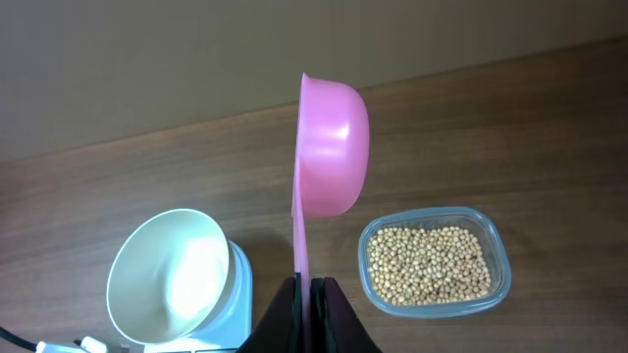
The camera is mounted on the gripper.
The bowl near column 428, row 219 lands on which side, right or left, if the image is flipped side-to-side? Left
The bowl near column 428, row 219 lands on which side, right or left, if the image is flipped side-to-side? Left
